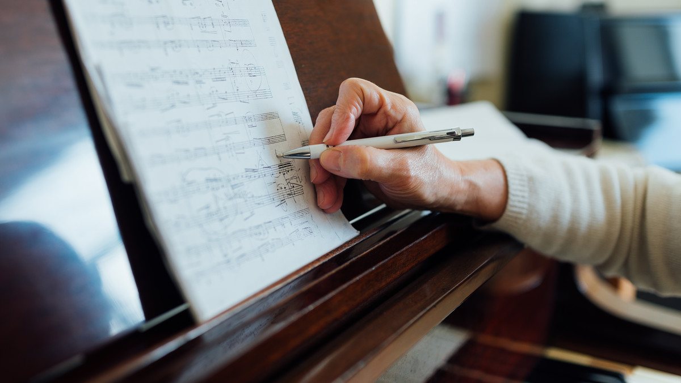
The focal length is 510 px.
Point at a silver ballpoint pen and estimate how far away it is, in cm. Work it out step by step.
Pixel: (385, 142)
Opposite edges: (277, 154), (473, 131)
Size in pixels = √((473 − 277)² + (154 − 131)²) = 197 px
Actual size ≈ 13.6 cm
Depth = focal length × actual size ÷ size in pixels = 510 × 13.6 ÷ 197 = 35.2 cm
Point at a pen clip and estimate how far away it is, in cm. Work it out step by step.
Pixel: (432, 136)
Opposite edges: (394, 139), (460, 133)
Size in pixels = √((460 − 394)² + (139 − 133)²) = 66 px
Actual size ≈ 4.6 cm
Depth = focal length × actual size ÷ size in pixels = 510 × 4.6 ÷ 66 = 35.5 cm
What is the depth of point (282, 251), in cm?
31.2
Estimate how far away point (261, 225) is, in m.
0.310
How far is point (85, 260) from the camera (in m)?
0.286
